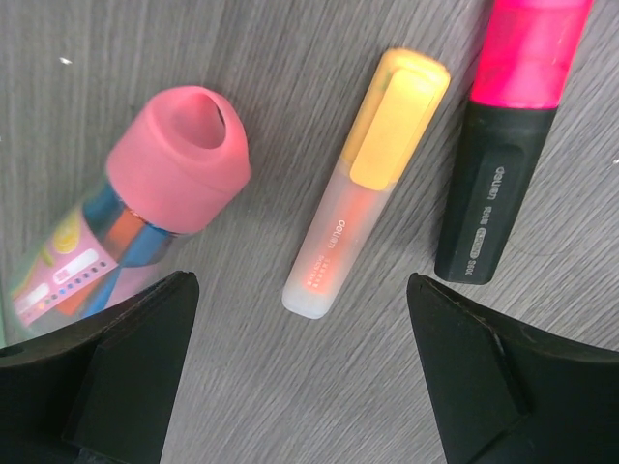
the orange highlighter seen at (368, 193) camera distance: 0.14 m
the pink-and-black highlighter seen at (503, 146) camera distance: 0.12 m
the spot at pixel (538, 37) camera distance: 0.11 m
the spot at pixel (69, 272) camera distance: 0.14 m
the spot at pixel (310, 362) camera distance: 0.21 m
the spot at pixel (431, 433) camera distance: 0.23 m
